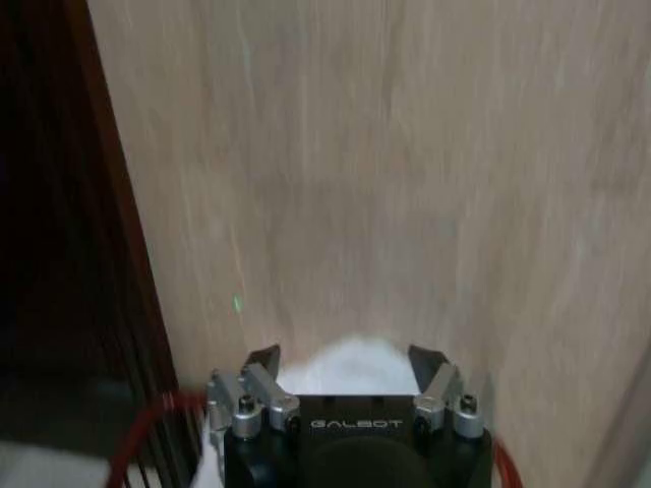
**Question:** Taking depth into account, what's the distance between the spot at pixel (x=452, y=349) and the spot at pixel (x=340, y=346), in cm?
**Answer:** Around 12.3 cm.

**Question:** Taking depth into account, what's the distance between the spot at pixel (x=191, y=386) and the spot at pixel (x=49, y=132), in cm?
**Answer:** Around 27.5 cm.

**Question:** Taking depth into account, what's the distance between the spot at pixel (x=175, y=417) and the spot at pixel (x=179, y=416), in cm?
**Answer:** Around 0.5 cm.

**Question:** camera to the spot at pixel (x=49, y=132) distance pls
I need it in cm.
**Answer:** Looks like 31.7 cm.

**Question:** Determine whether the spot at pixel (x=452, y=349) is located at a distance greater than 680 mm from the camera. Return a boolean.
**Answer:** false

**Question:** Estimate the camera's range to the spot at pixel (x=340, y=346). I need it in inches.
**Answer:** Maybe 15.1 in.

